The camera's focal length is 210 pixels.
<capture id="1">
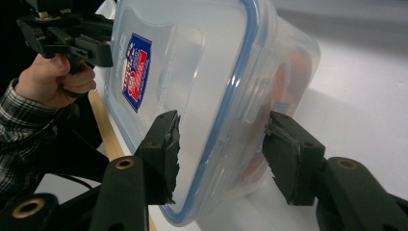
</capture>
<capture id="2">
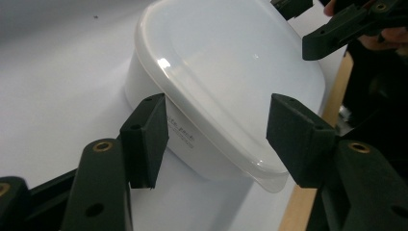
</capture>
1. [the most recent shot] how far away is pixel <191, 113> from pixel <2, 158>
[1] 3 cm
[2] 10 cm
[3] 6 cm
2
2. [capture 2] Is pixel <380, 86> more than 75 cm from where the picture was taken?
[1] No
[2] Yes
1
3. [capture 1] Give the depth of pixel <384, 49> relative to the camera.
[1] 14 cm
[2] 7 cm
1
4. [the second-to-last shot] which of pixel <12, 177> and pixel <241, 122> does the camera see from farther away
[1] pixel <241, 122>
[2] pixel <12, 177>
2
